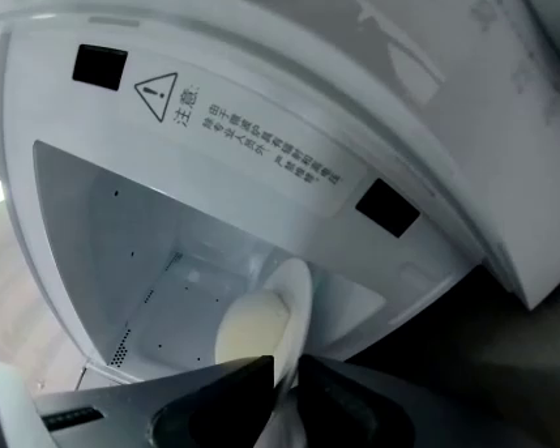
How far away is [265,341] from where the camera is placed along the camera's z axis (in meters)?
0.118

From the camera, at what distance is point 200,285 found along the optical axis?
36.8cm

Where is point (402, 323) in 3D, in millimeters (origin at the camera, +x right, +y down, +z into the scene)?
(71, 55, 92)

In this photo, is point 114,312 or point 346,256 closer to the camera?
point 346,256

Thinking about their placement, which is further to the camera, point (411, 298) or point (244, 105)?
point (411, 298)

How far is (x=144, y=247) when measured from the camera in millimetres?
259

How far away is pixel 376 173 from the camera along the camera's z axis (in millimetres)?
55

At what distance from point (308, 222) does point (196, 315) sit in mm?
338

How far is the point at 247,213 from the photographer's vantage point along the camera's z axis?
63mm

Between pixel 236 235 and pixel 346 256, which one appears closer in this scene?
pixel 346 256

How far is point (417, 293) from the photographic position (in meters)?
0.081

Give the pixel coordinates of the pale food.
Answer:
(248,328)

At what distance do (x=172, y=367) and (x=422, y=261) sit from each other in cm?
31.9

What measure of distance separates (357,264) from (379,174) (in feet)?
0.116

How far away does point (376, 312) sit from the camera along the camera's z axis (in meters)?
0.089

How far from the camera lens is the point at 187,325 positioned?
0.287m

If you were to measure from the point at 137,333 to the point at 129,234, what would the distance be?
14.8cm

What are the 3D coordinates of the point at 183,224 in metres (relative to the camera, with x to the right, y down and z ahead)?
(-0.187, -0.004, 0.365)
